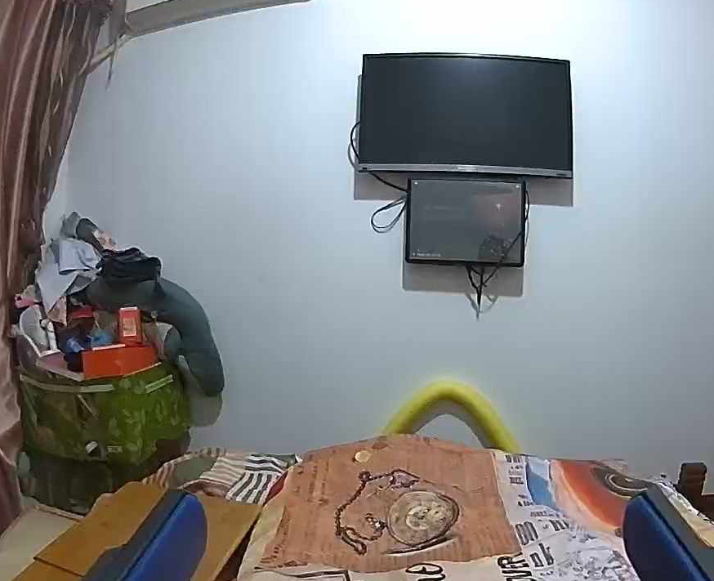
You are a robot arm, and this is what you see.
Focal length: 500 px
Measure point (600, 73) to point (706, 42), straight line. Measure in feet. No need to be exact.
2 ft.
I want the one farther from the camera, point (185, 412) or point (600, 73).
Point (185, 412).
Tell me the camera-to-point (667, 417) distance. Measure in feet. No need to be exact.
5 ft.
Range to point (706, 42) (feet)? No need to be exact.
5 ft.
